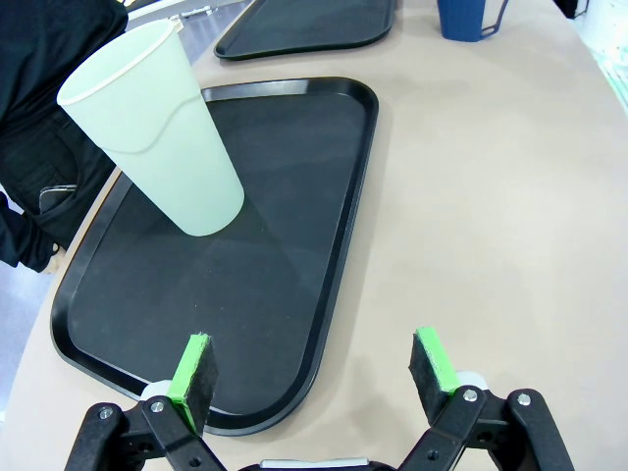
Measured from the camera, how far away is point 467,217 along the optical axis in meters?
0.24

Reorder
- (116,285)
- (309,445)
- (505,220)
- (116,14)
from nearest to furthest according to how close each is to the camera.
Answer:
(309,445) → (505,220) → (116,285) → (116,14)

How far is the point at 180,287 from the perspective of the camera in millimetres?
260

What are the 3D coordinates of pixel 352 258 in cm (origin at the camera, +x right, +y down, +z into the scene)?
(2.7, 1.2, 24.6)

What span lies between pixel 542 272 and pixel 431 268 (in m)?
0.08

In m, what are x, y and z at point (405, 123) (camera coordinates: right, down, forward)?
(0.085, -0.109, 0.309)

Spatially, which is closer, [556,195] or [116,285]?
[556,195]

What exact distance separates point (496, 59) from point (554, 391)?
36.4cm

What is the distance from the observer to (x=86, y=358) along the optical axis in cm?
23.8

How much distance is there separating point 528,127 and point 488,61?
4.86 inches

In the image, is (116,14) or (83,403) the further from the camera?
(116,14)

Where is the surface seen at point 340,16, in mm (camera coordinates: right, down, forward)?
(40, -343, 467)

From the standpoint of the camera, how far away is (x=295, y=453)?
18.3 cm

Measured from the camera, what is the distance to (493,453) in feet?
0.28

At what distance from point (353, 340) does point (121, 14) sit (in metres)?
0.54

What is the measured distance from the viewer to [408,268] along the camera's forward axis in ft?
0.76

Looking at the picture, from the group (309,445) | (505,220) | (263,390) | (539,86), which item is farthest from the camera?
(539,86)

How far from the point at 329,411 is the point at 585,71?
47.0 centimetres

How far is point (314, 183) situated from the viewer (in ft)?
0.94

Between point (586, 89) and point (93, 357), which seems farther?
point (586, 89)

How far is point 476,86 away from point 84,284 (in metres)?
0.44

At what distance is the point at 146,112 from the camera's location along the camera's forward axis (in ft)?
0.58

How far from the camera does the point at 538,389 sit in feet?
0.56
